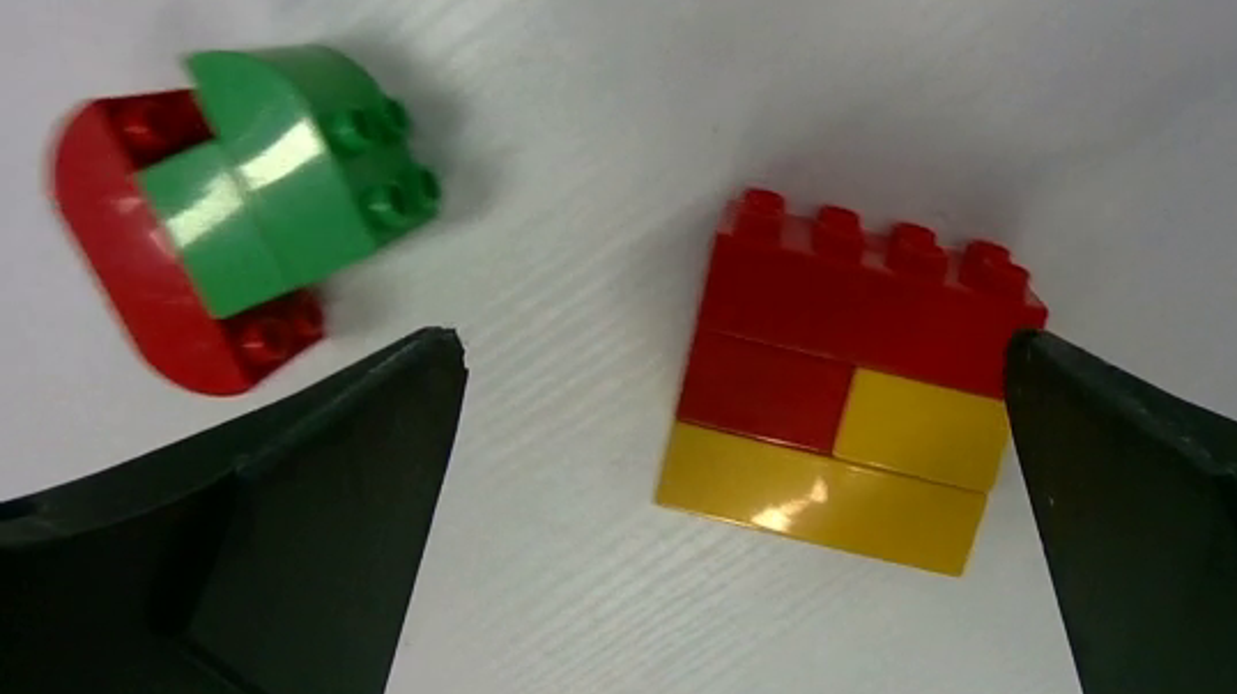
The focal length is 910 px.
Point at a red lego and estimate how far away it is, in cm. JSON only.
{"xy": [116, 136], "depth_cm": 16.7}
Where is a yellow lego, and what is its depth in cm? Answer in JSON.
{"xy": [748, 481], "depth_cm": 17.3}
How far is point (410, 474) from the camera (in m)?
0.129
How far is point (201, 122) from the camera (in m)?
0.179
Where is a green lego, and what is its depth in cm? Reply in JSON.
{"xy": [334, 187], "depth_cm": 16.6}
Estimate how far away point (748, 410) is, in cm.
17.0
